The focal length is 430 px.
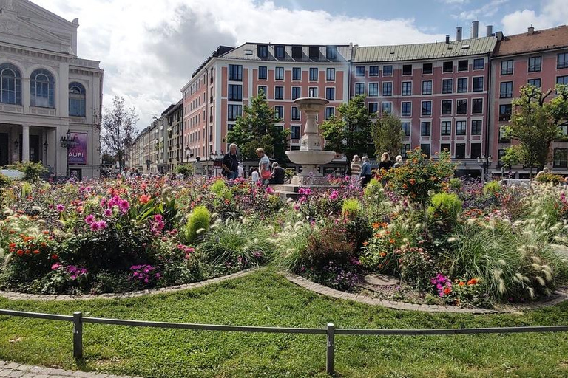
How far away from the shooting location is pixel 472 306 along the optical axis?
212 inches

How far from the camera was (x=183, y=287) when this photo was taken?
596 centimetres

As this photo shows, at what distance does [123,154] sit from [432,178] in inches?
1836

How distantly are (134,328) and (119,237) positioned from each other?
6.59 feet

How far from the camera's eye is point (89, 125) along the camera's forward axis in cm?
4928

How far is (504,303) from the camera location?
5523 millimetres

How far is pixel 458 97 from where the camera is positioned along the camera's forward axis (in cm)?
5600

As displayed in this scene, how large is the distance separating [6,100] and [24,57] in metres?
4.53

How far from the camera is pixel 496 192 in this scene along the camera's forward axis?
13.8 m

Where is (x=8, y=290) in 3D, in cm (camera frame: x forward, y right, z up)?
(585, -376, -139)

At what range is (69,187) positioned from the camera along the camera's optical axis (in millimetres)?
12883

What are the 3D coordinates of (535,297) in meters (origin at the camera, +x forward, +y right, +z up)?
(5.66, 3.31, -1.44)

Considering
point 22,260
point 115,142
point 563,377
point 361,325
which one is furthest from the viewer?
point 115,142

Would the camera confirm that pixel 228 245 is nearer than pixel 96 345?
No

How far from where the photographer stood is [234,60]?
5897cm

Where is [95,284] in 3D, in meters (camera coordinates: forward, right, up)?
(5.95, -2.62, -1.33)

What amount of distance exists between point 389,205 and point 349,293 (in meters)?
2.88

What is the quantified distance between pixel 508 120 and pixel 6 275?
56.7 meters

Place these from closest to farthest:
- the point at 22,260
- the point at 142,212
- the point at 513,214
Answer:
the point at 22,260
the point at 142,212
the point at 513,214

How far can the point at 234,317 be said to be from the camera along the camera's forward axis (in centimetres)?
496

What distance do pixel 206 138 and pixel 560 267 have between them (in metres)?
59.5

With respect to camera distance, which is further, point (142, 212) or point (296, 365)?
point (142, 212)
